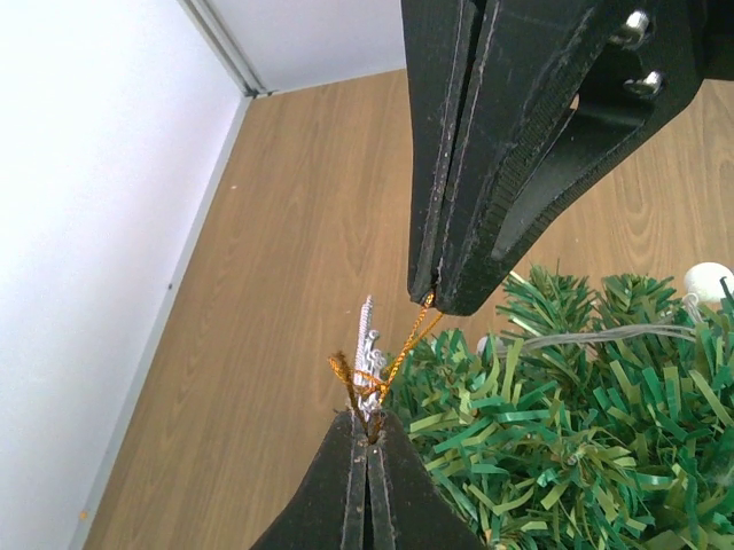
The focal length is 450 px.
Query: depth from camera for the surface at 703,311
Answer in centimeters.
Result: 15.0
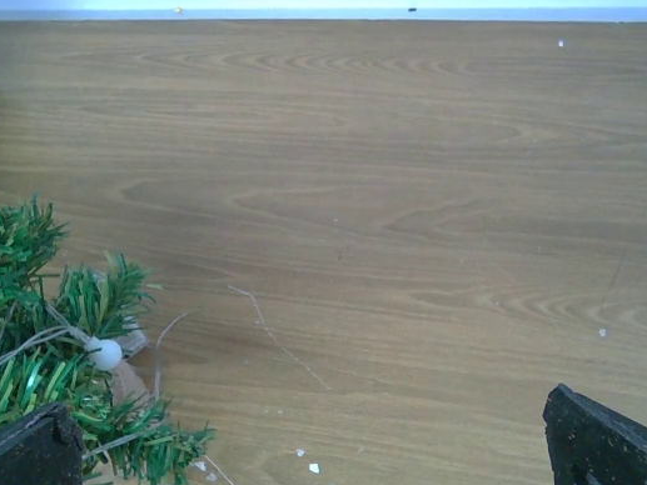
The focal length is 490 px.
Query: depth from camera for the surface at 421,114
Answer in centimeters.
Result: 45.2
